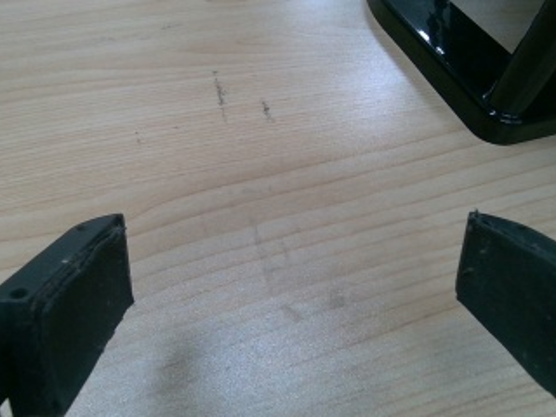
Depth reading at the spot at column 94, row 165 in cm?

16 centimetres

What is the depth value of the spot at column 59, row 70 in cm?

20 centimetres

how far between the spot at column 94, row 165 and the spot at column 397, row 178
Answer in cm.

13 centimetres

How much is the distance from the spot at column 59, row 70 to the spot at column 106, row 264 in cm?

18 centimetres

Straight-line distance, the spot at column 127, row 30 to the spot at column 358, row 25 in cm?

14 centimetres

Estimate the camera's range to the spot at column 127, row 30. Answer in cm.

23 centimetres

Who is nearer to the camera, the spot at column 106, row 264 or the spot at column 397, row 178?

the spot at column 106, row 264

